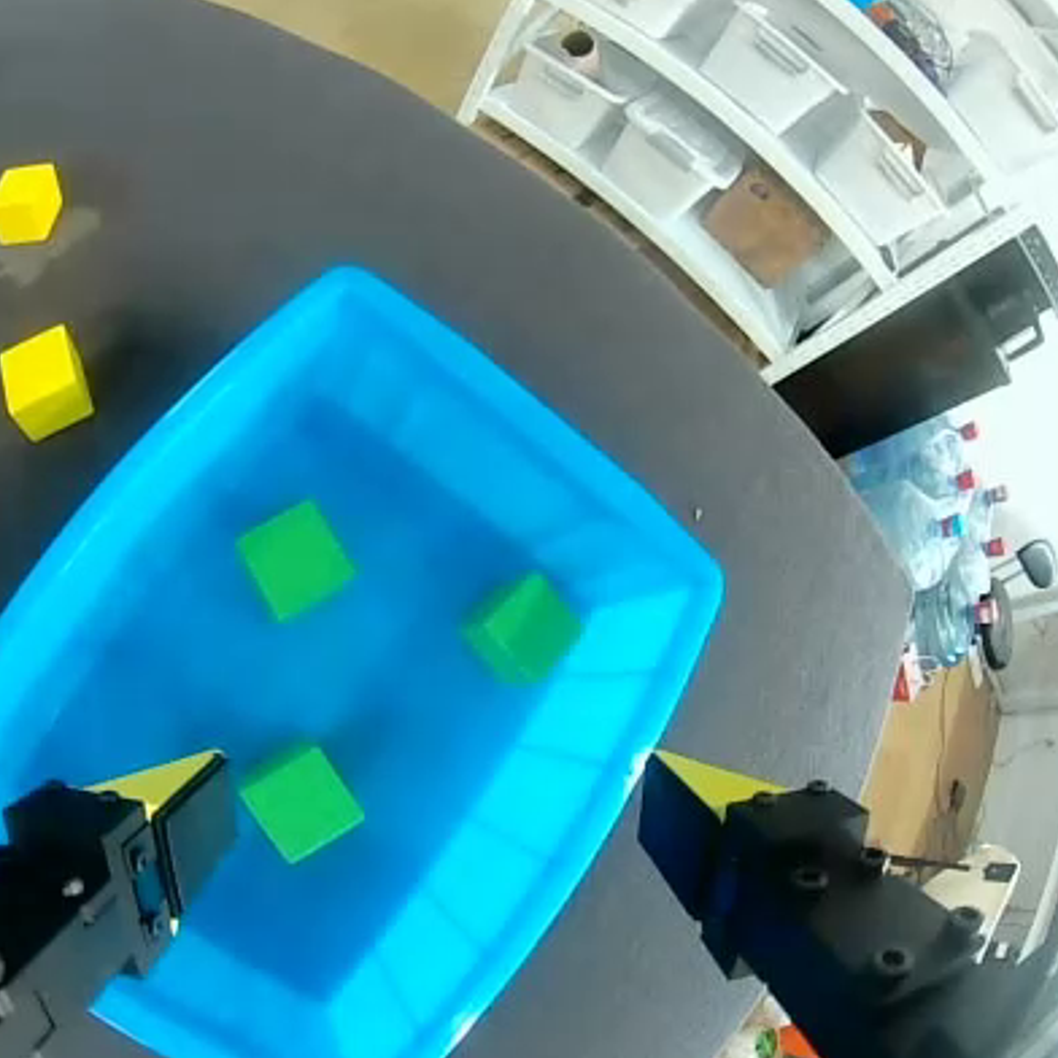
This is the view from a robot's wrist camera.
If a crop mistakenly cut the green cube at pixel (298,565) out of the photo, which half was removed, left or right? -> Left.
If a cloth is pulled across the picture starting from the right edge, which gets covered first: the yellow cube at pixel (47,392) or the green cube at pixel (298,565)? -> The green cube.
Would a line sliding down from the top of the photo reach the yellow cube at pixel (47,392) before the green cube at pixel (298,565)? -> Yes.
